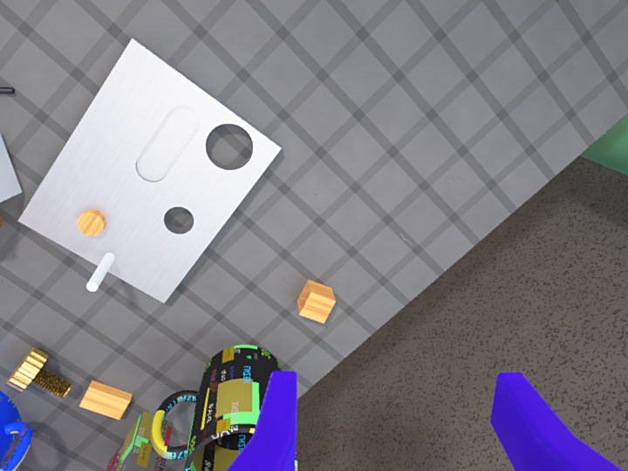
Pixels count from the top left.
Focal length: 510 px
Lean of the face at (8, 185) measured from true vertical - 21°
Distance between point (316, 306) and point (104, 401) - 22.8 centimeters
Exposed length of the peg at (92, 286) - 5.3 centimeters
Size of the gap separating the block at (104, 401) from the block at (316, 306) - 19.1 centimeters
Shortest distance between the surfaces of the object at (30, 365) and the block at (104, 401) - 1.5 centimeters
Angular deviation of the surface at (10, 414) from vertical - 1°
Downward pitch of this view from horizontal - 66°
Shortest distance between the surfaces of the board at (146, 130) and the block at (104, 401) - 11.7 centimeters
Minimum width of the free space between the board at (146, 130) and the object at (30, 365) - 10.4 centimeters
